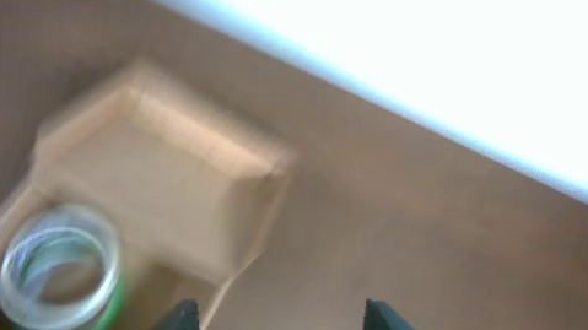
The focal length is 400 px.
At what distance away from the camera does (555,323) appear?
541mm

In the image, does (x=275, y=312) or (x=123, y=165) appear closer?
(x=123, y=165)

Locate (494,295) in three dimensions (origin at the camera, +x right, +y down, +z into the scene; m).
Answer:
(0.267, 0.174, 0.532)

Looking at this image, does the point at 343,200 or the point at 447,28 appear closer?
the point at 447,28

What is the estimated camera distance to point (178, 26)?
554 millimetres

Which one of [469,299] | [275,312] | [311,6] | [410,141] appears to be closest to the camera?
[275,312]

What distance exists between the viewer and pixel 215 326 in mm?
429

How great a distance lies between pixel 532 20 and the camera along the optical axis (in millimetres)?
409

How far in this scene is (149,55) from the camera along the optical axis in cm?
52.6

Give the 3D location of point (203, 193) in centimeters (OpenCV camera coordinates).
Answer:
(-9.8, 3.1, 42.8)

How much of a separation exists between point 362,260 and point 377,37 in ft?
0.912

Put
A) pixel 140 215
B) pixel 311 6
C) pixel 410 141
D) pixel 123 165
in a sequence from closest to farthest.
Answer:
1. pixel 140 215
2. pixel 123 165
3. pixel 311 6
4. pixel 410 141

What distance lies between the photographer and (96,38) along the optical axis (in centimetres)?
51.4

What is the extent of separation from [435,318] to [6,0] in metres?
0.678

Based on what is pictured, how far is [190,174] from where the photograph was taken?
43.5cm

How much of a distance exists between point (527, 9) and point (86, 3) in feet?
1.738

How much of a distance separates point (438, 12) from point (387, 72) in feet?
0.383

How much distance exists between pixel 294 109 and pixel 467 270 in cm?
31.9

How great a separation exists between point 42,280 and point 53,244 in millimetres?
42

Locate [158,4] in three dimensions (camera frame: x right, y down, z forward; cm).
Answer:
(-19.0, -22.6, 55.8)

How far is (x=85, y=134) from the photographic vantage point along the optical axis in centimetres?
41.4

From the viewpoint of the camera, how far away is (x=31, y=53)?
48.4 cm

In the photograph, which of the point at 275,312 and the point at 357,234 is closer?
the point at 275,312
